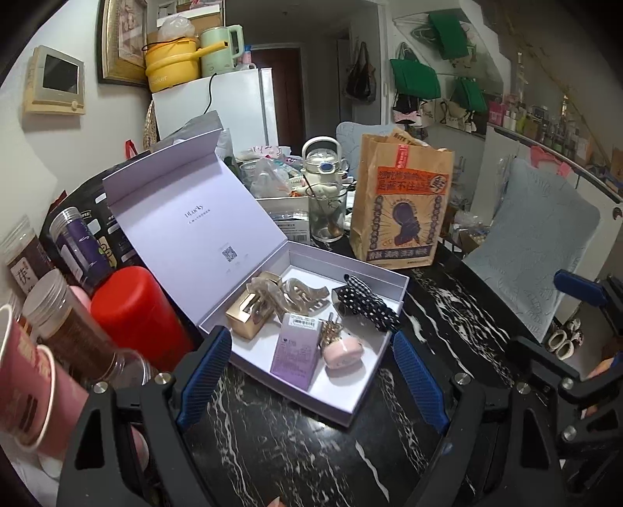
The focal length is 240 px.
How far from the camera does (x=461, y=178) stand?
182.9 centimetres

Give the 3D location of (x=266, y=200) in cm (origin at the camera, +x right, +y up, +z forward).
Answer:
(-8.7, 12.7, 45.9)

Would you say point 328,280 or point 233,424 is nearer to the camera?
point 233,424

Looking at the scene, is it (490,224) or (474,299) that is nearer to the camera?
(474,299)

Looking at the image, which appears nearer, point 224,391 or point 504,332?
point 224,391

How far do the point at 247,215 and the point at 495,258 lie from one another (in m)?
0.878

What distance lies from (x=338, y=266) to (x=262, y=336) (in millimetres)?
170

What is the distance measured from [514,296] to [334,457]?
2.762ft

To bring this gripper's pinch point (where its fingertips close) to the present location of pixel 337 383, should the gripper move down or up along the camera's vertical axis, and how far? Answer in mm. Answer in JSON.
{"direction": "down", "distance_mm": 118}

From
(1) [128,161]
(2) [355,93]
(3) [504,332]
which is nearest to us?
(1) [128,161]

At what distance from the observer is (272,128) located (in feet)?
3.022

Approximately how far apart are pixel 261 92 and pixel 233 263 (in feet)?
2.789

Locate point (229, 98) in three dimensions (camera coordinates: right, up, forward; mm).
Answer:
(-330, 672, 759)

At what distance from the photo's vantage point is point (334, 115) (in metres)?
2.791

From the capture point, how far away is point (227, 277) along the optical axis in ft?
1.109

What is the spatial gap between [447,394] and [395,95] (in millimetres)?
2140

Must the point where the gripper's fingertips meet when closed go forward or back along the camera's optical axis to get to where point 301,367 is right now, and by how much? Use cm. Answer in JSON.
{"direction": "forward", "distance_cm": 14.2}

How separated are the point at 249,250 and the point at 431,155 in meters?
0.325

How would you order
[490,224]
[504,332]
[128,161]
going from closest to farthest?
[128,161], [504,332], [490,224]

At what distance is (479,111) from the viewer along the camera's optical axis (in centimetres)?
158.6

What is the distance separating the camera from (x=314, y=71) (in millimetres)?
2661

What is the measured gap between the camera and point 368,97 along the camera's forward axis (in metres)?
1.757

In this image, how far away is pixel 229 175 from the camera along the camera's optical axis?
1.294 ft

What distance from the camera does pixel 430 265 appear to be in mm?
446

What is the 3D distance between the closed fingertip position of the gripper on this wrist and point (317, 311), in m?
0.245

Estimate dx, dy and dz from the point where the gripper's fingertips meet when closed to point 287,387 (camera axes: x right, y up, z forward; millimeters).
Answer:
(-24, -99, 105)

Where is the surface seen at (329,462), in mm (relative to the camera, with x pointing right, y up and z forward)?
(21, -223, 200)
